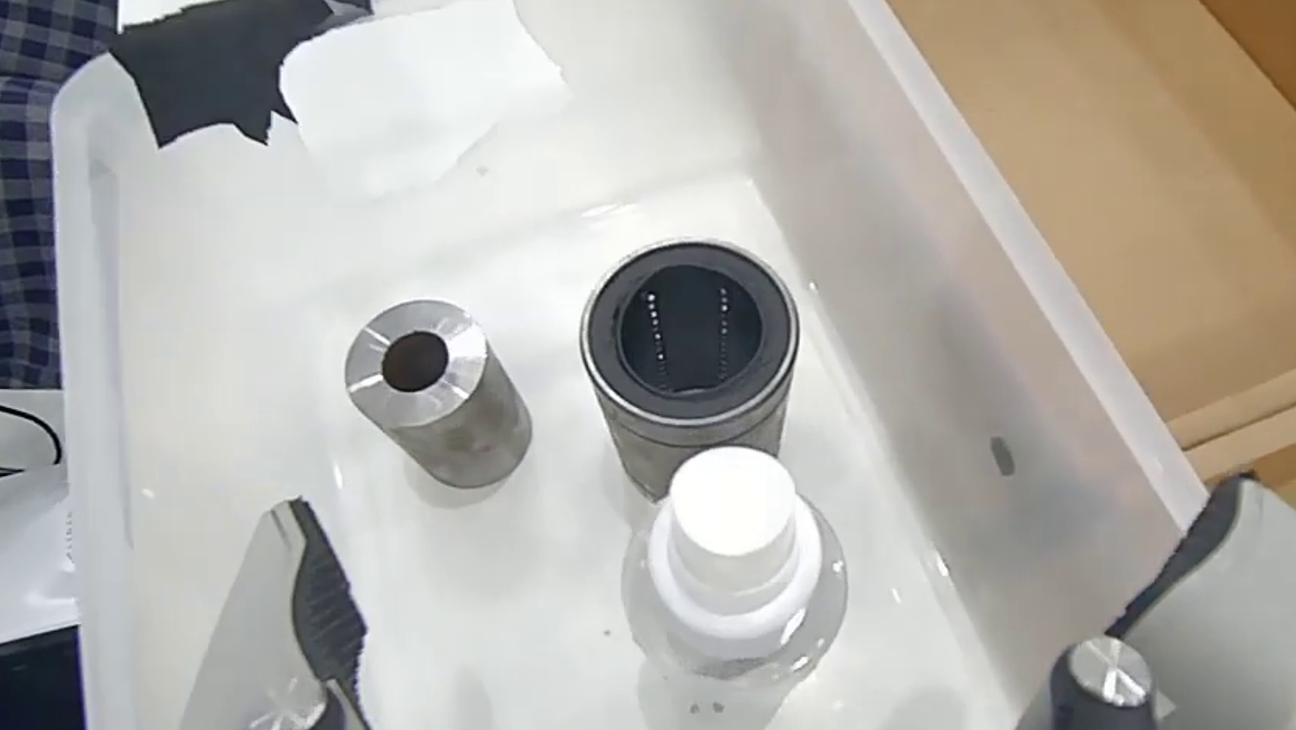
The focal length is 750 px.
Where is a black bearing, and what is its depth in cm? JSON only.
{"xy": [690, 361], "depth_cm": 20.1}
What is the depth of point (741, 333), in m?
0.185
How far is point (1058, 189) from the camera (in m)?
0.268
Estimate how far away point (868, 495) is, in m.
0.228
